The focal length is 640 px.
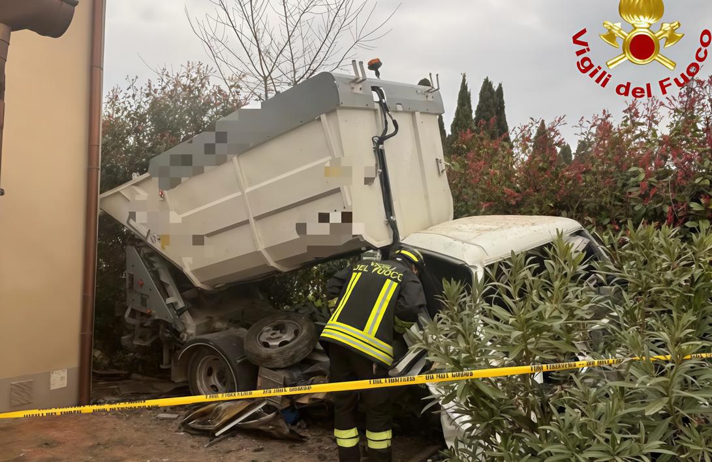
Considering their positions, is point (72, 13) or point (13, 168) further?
point (13, 168)

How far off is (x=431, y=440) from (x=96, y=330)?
427cm

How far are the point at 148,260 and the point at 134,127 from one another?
224 cm

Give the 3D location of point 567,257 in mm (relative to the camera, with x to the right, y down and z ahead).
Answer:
(1108, 140, 3338)

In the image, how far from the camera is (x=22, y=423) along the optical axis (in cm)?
545

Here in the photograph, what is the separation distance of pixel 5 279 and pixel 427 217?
146 inches

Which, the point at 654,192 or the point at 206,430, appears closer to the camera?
the point at 206,430

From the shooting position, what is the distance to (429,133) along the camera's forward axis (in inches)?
231

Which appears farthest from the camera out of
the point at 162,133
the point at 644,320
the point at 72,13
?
the point at 162,133

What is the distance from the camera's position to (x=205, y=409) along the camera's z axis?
538 centimetres

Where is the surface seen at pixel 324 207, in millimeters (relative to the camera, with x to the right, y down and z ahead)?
(-248, -182, 4938)

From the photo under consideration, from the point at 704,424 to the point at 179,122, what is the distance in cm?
680

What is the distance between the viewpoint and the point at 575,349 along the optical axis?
9.91 ft

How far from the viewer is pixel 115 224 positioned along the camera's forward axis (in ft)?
22.8

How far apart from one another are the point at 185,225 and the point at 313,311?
1.48m

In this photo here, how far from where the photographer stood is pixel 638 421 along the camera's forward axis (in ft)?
8.77

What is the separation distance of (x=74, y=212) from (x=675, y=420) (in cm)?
535

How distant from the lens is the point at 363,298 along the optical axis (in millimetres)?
4336

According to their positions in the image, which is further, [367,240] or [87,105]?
[87,105]

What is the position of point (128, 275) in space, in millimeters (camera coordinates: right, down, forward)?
(-2291, 448, 6426)

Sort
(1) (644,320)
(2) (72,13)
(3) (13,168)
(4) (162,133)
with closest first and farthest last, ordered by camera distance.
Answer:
(1) (644,320) < (2) (72,13) < (3) (13,168) < (4) (162,133)

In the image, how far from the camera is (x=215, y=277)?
5910mm

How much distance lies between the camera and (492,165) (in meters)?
7.49
